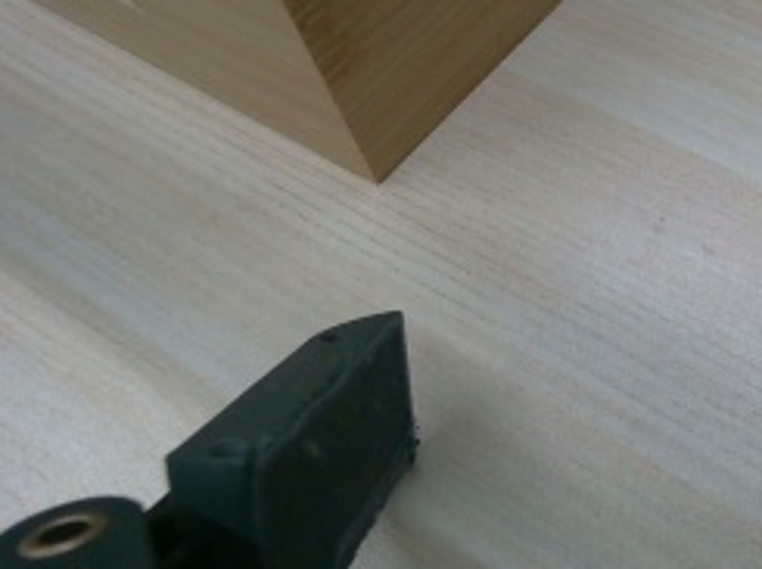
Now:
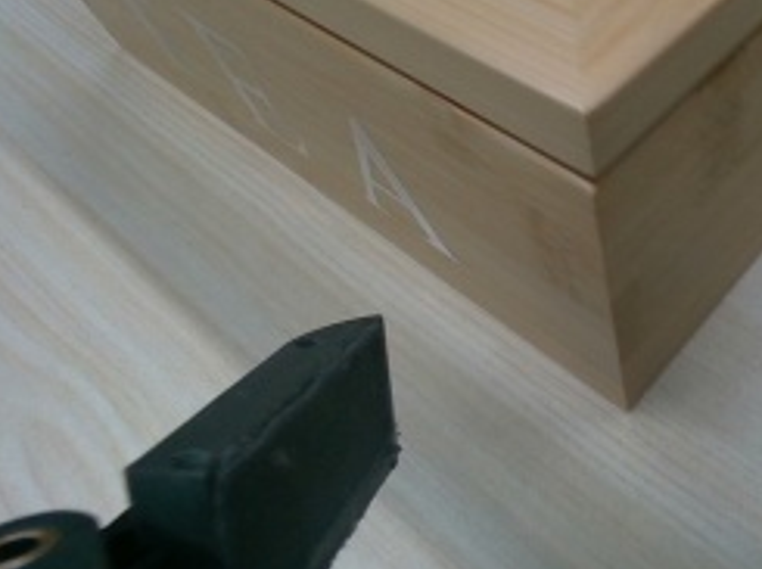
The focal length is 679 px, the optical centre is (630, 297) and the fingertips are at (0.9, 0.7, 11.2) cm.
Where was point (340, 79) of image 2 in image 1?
out of view
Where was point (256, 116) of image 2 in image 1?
out of view
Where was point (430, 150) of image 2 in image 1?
out of view
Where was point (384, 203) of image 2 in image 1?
out of view
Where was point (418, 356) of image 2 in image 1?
[121, 148]
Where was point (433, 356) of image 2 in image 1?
[142, 148]
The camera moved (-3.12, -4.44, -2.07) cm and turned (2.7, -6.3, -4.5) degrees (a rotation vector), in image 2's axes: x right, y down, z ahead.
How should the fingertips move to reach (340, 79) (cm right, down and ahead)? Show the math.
Same point in image 1: out of view, so can't triangulate
Estimated depth ≈ 12.2 cm
Right of the camera = (x − centre x) × depth ÷ focal length = (340 − 630) × 12.2 ÷ 679 = -5.2 cm
Down from the camera = (y − centre y) × depth ÷ focal length = (79 − 297) × 12.2 ÷ 679 = -3.9 cm
From the fingertips = (right, down, depth) − fingertips = (-5.2, -3.9, 12.2) − (0.9, 0.7, 11.2) = (-6.1, -4.6, 1.0) cm
If I closed now, would that point be between the fingertips? no
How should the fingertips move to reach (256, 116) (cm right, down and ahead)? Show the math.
Same point in image 1: out of view, so can't triangulate
Estimated depth ≈ 18.1 cm
Right of the camera ≈ -10.1 cm
Down from the camera ≈ -4.9 cm
From the fingertips = (right, down, depth) − fingertips = (-10.1, -4.9, 18.1) − (0.9, 0.7, 11.2) = (-11.0, -5.6, 6.9) cm
If I closed now, would that point be between the fingertips? no
